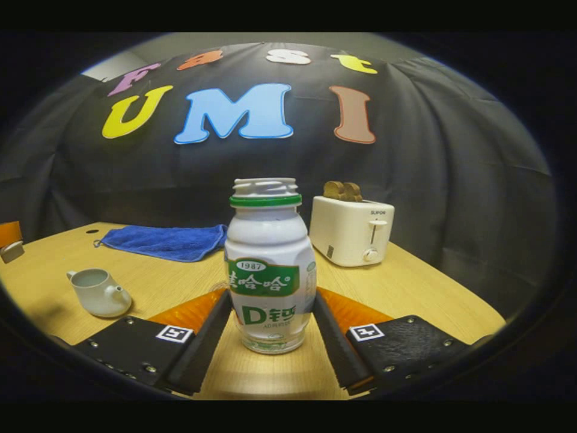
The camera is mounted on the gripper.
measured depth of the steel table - Not in frame
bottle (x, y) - (269, 270)
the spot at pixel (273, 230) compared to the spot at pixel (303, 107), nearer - The spot at pixel (273, 230)
